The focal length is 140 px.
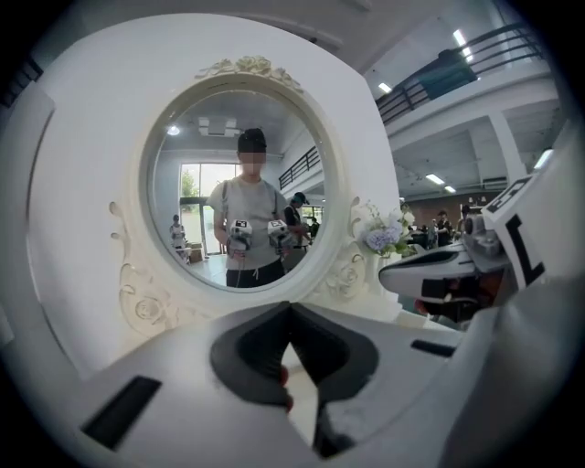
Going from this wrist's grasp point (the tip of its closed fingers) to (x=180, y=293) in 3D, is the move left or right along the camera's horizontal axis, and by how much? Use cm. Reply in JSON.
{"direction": "left", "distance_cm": 23.0}

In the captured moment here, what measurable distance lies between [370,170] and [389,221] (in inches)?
8.74

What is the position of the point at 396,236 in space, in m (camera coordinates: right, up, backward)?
(0.300, -0.008, -0.337)

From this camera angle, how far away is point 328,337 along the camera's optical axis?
0.06m

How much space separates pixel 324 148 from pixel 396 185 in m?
0.46

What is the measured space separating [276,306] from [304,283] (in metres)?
0.23

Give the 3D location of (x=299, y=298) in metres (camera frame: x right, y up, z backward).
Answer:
(0.021, -0.156, -0.311)

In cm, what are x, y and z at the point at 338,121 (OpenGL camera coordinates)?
(16.3, 38.1, -37.8)

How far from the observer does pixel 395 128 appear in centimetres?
178.3

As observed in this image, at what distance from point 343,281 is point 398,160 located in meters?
3.84

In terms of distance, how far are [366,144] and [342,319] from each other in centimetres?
61.4

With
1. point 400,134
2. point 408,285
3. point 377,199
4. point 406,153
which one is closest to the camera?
point 408,285

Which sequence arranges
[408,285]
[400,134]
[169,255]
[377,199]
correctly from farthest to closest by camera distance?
[400,134] > [377,199] > [169,255] > [408,285]

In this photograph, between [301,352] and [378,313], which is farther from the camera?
[378,313]

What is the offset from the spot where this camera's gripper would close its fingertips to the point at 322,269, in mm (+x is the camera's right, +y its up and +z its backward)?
(71, -36, -224)

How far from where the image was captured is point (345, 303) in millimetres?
381

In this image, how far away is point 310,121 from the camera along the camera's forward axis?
0.34m

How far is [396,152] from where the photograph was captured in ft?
7.00

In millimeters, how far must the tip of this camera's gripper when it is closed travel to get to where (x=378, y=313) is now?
352

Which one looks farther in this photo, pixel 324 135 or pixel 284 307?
pixel 324 135

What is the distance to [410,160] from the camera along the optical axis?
2504 mm

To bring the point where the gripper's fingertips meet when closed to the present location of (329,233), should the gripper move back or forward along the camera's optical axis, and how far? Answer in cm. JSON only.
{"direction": "forward", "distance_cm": 24.1}

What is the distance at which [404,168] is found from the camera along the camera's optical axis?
10.045ft

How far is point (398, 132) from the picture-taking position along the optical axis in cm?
179.9

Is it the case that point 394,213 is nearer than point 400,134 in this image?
Yes

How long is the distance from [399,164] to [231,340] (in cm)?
443.7

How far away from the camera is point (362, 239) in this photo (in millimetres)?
408
